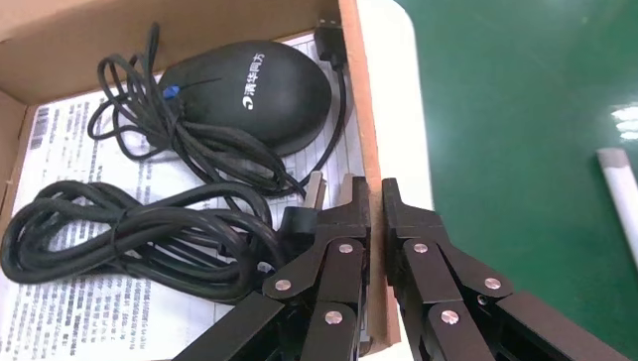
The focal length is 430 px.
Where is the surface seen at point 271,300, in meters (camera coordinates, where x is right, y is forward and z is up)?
(-0.010, 0.096, -0.027)

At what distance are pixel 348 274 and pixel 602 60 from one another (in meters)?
1.184

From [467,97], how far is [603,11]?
1.485 ft

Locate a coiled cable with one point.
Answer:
(138, 239)

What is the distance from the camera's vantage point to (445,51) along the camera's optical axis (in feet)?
3.450

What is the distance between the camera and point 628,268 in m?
0.852

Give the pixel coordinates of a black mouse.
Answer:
(247, 94)

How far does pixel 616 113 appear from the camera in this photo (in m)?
0.963

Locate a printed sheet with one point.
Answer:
(78, 323)

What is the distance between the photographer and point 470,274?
0.332ft

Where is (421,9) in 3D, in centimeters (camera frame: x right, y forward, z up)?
(26.4, 109.9, 43.9)

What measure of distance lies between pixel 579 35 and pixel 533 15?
0.411 feet

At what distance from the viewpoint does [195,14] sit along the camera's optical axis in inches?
9.66

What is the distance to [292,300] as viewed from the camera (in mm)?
97

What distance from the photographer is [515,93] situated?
0.998 m

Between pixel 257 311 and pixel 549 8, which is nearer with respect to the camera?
pixel 257 311

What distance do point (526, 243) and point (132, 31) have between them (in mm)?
865

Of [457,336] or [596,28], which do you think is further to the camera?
[596,28]

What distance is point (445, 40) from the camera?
1062mm
